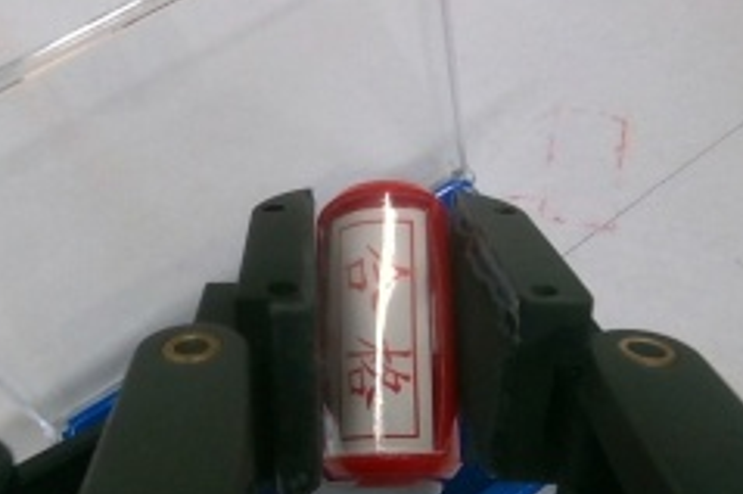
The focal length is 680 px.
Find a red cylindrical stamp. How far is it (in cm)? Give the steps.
Pixel: (383, 225)
Endpoints: (383, 181), (392, 482)
Span in the image = √((392 − 383)² + (482 − 181)²) = 301 px
True span ≈ 4.7 cm
Depth = focal length × true span / span in the image = 680 × 4.7 / 301 = 10.6 cm
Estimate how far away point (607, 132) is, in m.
0.22
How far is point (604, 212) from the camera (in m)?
0.21
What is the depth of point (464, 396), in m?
0.10
